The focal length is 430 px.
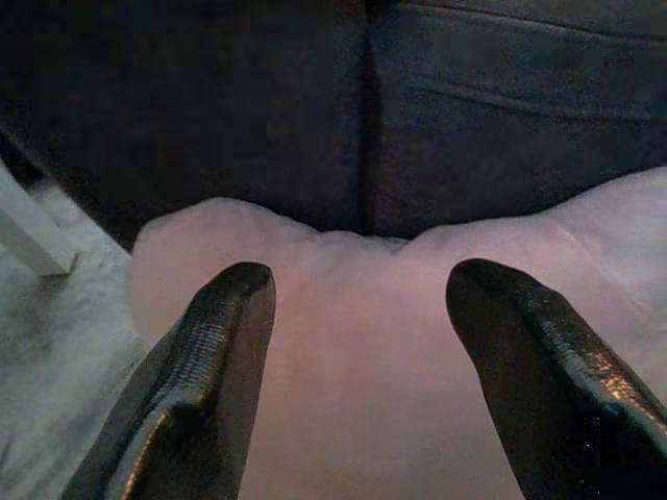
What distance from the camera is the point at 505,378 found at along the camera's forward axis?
0.079 meters

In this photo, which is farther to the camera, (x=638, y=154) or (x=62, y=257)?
(x=62, y=257)

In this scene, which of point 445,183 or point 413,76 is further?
point 445,183

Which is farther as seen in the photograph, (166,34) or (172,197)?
(172,197)

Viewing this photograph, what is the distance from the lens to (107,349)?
0.595 meters

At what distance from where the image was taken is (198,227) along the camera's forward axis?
283mm

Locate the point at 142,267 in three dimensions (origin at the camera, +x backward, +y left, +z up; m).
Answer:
(-0.285, 0.131, -0.012)

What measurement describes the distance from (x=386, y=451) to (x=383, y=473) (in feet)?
0.075

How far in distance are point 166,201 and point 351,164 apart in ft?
0.453

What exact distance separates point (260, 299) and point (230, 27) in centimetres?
17.2

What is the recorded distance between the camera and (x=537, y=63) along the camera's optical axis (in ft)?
0.751

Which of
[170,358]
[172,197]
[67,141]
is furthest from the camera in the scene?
[172,197]

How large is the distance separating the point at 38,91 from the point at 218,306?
0.237 metres

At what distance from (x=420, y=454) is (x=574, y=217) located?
190 millimetres

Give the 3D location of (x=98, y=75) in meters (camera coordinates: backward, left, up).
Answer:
(-0.225, 0.127, 0.093)

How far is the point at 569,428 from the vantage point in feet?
0.200

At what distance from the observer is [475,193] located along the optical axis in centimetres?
28.3

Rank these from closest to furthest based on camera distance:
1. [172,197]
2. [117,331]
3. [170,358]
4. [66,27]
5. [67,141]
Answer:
[170,358] → [66,27] → [67,141] → [172,197] → [117,331]

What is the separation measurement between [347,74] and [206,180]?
4.77 inches

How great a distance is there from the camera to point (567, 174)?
27.7 cm

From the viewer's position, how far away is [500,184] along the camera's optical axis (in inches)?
10.99

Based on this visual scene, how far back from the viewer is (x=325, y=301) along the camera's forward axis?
0.269 metres

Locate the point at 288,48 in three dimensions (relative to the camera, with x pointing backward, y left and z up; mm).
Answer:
(-220, 25, 105)
